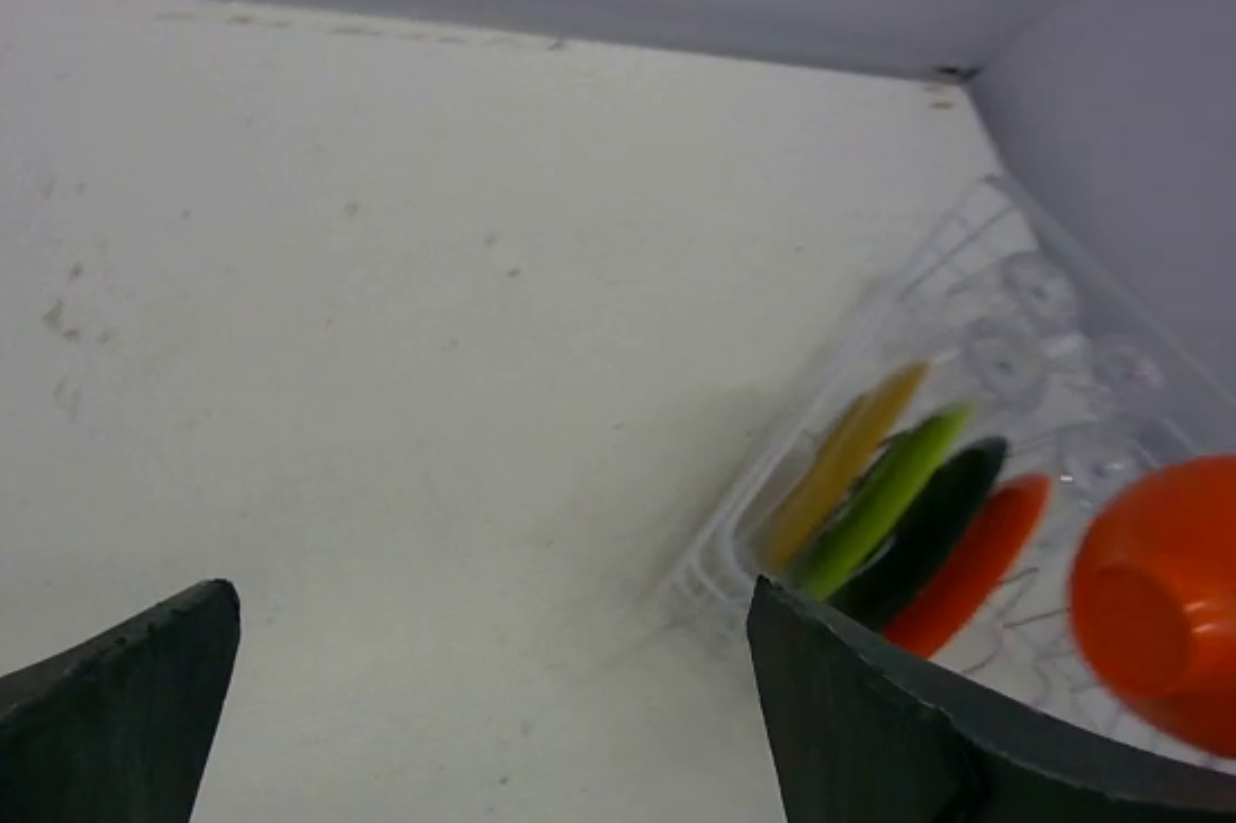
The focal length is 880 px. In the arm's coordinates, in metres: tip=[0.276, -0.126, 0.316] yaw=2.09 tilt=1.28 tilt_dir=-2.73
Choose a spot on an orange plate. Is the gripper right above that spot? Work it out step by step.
Orange plate: at (1003, 525)
Where the gripper would land: (285, 787)
Gap right in the image ≈ 0.331 m
Gap up in the image ≈ 0.124 m
Image right, in the arm's axes = (cos(yaw), sin(yaw)) = (cos(2.09), sin(2.09)) = (-0.496, 0.868)
Image up, in the arm's axes = (-sin(yaw), cos(yaw)) = (-0.868, -0.496)
Move = gap right * image right + gap up * image up = 0.331 * (-0.496, 0.868) + 0.124 * (-0.868, -0.496) = (-0.272, 0.226) m
Goal = tip + move = (0.276, -0.126) + (-0.272, 0.226) = (0.004, 0.100) m
Length of the move = sqrt((-0.272)^2 + 0.226^2) = 0.354 m
Lined up (within 0.02 m)? 0.354 >= 0.02, so no
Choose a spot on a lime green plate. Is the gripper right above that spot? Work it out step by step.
Lime green plate: at (880, 498)
Where the gripper would land: (285, 787)
Gap right in the image ≈ 0.268 m
Gap up in the image ≈ 0.136 m
Image right, in the arm's axes = (cos(yaw), sin(yaw)) = (cos(2.09), sin(2.09)) = (-0.496, 0.868)
Image up, in the arm's axes = (-sin(yaw), cos(yaw)) = (-0.868, -0.496)
Move = gap right * image right + gap up * image up = 0.268 * (-0.496, 0.868) + 0.136 * (-0.868, -0.496) = (-0.251, 0.165) m
Goal = tip + move = (0.276, -0.126) + (-0.251, 0.165) = (0.025, 0.039) m
Length of the move = sqrt((-0.251)^2 + 0.165^2) = 0.300 m
Lined up (within 0.02 m)? 0.300 >= 0.02, so no
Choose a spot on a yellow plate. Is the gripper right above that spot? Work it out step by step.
Yellow plate: at (869, 415)
Where the gripper would land: (285, 787)
Gap right in the image ≈ 0.270 m
Gap up in the image ≈ 0.183 m
Image right, in the arm's axes = (cos(yaw), sin(yaw)) = (cos(2.09), sin(2.09)) = (-0.496, 0.868)
Image up, in the arm's axes = (-sin(yaw), cos(yaw)) = (-0.868, -0.496)
Move = gap right * image right + gap up * image up = 0.270 * (-0.496, 0.868) + 0.183 * (-0.868, -0.496) = (-0.293, 0.144) m
Goal = tip + move = (0.276, -0.126) + (-0.293, 0.144) = (-0.017, 0.018) m
Length of the move = sqrt((-0.293)^2 + 0.144^2) = 0.326 m
Lined up (within 0.02 m)? 0.326 >= 0.02, so no
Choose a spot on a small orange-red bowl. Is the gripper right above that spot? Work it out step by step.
Small orange-red bowl: at (1154, 572)
Where the gripper would land: (285, 787)
Gap right in the image ≈ 0.253 m
Gap up in the image ≈ 0.054 m
Image right, in the arm's axes = (cos(yaw), sin(yaw)) = (cos(2.09), sin(2.09)) = (-0.496, 0.868)
Image up, in the arm's axes = (-sin(yaw), cos(yaw)) = (-0.868, -0.496)
Move = gap right * image right + gap up * image up = 0.253 * (-0.496, 0.868) + 0.054 * (-0.868, -0.496) = (-0.172, 0.193) m
Goal = tip + move = (0.276, -0.126) + (-0.172, 0.193) = (0.104, 0.067) m
Length of the move = sqrt((-0.172)^2 + 0.193^2) = 0.259 m
Lined up (within 0.02 m)? 0.259 >= 0.02, so no
